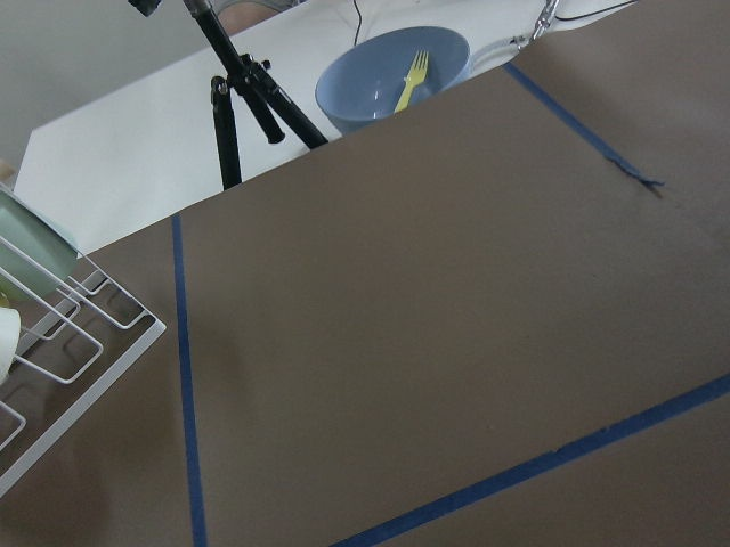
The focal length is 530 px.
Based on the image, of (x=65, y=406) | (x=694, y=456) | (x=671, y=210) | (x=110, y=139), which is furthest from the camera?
(x=110, y=139)

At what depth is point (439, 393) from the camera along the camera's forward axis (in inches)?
14.23

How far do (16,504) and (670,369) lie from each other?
486mm

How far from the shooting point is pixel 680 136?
432 millimetres

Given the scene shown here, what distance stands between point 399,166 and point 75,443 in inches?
14.72

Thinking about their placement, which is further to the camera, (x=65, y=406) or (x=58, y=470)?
(x=65, y=406)

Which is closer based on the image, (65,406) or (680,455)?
(680,455)

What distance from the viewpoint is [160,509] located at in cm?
37.4

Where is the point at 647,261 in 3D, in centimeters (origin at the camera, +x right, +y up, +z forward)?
(19.8, 1.1, 37.3)

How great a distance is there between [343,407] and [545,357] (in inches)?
5.63

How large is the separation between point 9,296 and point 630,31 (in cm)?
62.6

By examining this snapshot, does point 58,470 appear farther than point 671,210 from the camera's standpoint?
Yes

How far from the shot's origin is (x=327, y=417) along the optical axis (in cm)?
37.7

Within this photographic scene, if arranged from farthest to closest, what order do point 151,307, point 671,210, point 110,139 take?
point 110,139, point 151,307, point 671,210

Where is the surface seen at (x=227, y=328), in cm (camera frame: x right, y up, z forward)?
(-11.9, -4.5, 45.9)

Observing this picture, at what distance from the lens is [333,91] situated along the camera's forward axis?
680mm

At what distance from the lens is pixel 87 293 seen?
0.532 meters

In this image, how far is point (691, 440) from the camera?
0.974ft

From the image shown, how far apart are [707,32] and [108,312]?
2.075ft

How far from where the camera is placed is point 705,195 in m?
0.391

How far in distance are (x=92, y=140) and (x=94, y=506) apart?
2.662 feet

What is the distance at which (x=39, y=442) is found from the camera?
43.1 centimetres

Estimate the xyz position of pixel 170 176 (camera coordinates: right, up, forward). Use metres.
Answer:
(-0.307, 0.159, 0.836)
